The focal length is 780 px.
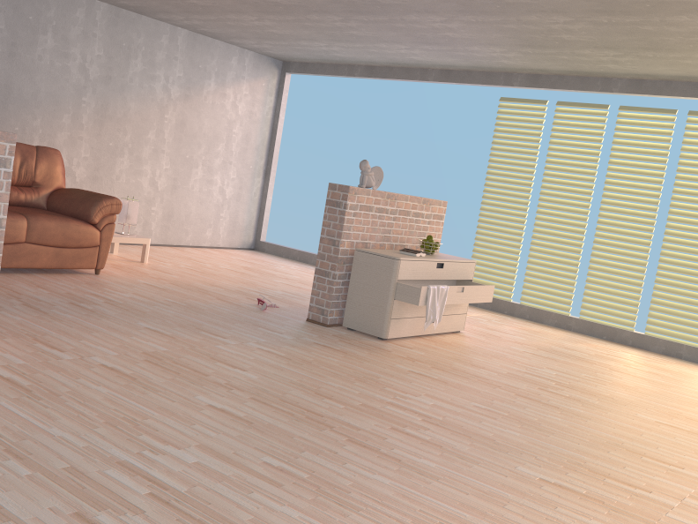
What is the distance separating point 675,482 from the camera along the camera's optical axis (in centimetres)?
351

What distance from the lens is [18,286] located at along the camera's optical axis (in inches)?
215

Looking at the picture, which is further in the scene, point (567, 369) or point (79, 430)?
point (567, 369)

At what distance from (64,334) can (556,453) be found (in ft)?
8.80

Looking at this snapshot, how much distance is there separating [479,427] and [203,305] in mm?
2689

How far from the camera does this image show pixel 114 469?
8.76 ft

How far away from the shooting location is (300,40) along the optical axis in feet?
27.0

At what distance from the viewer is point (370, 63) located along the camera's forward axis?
29.4ft

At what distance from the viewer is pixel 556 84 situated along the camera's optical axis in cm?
778

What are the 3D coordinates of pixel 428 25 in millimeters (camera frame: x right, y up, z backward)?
(662, 1963, -6448)

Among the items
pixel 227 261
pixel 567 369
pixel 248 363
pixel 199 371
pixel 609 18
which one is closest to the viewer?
pixel 199 371

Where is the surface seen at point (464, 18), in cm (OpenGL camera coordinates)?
(90, 188, -602)

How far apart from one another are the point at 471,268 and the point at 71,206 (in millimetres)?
3329

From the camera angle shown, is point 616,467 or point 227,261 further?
point 227,261

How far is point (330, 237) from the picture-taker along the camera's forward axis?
580 centimetres

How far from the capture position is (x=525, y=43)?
258 inches

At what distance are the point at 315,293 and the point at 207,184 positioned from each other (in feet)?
13.2

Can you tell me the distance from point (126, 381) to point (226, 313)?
6.68 ft

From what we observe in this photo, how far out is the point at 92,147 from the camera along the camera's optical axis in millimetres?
8135

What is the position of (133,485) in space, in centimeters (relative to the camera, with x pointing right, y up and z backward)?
(-70, -73, -257)

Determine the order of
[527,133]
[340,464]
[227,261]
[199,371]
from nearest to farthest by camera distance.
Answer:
[340,464] → [199,371] → [527,133] → [227,261]

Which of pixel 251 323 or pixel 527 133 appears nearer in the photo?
pixel 251 323

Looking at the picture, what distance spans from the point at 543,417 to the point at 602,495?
106 centimetres
